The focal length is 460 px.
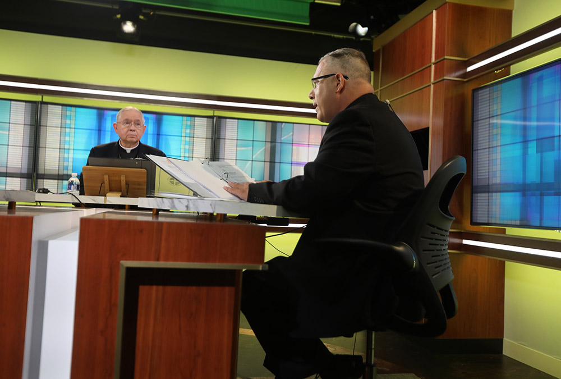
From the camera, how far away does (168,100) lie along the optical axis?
16.0 ft

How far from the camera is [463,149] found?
3.59m

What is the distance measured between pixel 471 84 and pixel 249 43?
2.74 meters

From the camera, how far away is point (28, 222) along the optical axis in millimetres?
1441

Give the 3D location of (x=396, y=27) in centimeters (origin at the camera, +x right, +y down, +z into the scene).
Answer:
(111, -156, 442)

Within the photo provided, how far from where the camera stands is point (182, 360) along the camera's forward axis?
4.85ft

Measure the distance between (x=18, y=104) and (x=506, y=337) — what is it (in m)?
4.97

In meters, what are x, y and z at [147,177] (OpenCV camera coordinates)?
(-0.94, -0.09, 3.24)

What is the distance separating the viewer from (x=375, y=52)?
4.94 metres

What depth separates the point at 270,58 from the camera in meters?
5.46

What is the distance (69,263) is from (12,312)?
0.23 metres

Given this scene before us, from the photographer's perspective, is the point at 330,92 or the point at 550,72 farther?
the point at 550,72

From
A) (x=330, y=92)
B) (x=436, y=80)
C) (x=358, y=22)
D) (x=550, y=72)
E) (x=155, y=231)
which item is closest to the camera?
(x=155, y=231)

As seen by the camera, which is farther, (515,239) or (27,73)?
(27,73)

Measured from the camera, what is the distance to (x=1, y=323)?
1.42 meters

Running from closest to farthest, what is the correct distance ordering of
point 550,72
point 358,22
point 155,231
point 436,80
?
point 155,231 → point 550,72 → point 436,80 → point 358,22

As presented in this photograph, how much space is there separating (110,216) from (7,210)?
0.43 m

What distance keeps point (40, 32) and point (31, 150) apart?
4.25ft

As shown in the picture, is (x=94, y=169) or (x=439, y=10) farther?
(x=439, y=10)

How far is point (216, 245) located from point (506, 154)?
239cm

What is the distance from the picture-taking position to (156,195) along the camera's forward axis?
1819mm

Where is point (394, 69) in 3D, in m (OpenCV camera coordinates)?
(1.11, -1.16, 4.46)

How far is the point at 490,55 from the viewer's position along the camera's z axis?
3221mm
